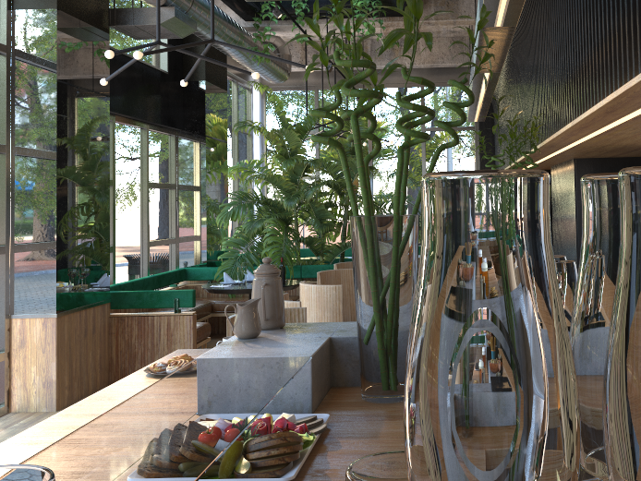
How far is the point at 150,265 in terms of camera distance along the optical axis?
33.7 feet

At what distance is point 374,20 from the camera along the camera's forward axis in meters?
9.93

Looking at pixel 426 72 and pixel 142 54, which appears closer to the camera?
pixel 142 54

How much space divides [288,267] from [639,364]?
10.1m

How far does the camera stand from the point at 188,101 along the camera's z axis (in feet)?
35.9

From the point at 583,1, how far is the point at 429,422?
4.20m

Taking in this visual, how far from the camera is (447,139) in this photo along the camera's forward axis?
14.6m

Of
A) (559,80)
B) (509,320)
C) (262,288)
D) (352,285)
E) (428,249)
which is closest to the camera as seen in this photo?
(509,320)

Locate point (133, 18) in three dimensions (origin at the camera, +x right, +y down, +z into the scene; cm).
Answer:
(-175, -210, 785)

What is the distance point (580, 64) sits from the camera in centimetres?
432

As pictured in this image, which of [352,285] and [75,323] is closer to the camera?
[352,285]

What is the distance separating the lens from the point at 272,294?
2.76m

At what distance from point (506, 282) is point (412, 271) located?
1.87 metres

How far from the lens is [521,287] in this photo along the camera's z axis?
1.48 ft

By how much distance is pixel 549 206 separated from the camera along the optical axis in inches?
18.6

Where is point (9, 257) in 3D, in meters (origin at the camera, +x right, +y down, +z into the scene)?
(-2.49, 0.11, 7.11)

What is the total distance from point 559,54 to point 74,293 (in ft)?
14.9

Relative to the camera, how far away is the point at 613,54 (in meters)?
3.42

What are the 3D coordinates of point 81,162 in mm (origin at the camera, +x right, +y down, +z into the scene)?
(-2058, -689, 7464)

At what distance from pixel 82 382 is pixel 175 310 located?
1.00 meters

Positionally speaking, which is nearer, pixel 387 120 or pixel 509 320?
pixel 509 320

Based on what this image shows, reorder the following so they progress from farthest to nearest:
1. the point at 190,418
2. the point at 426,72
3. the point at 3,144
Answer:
the point at 426,72, the point at 3,144, the point at 190,418

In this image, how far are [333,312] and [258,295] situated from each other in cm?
234
